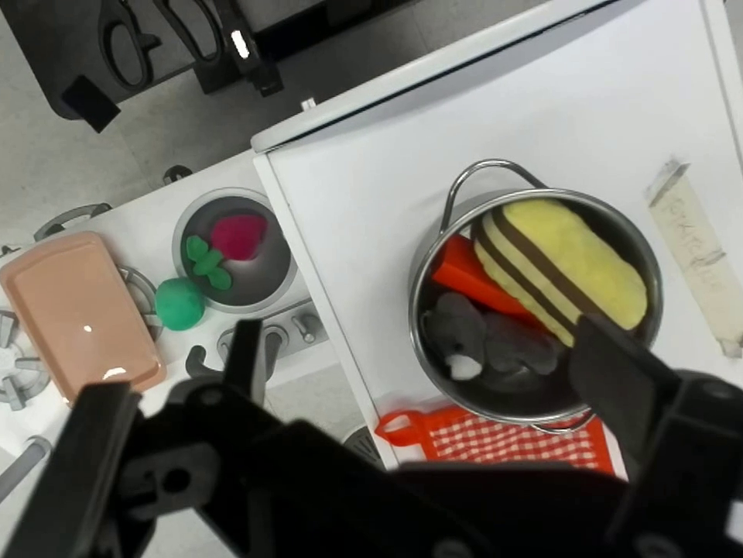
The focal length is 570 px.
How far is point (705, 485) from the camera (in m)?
0.08
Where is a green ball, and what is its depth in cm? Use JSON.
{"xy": [180, 307], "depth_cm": 70.2}
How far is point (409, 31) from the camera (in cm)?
105.3
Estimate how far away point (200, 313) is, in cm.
71.1
